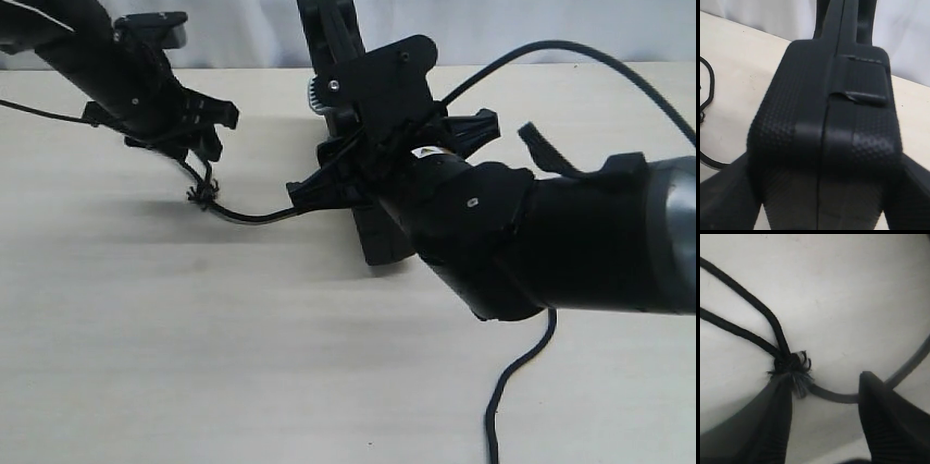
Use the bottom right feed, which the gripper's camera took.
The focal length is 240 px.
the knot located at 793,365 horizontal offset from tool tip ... 1 inch left
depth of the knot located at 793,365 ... 7 inches
